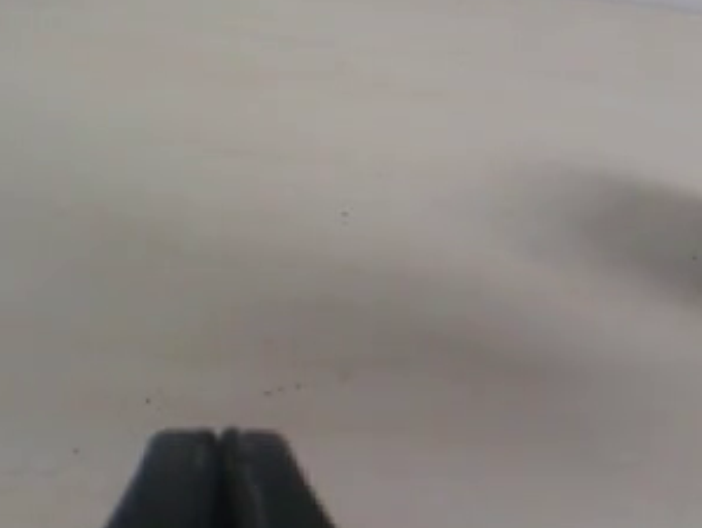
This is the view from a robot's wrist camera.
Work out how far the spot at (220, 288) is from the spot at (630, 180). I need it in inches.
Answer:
7.6 in.
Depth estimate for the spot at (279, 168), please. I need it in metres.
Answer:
0.486 m.
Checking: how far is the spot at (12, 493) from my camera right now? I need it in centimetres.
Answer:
33.2 cm.
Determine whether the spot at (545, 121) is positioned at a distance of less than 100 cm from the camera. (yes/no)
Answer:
Yes.
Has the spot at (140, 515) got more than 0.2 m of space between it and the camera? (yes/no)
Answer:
No.
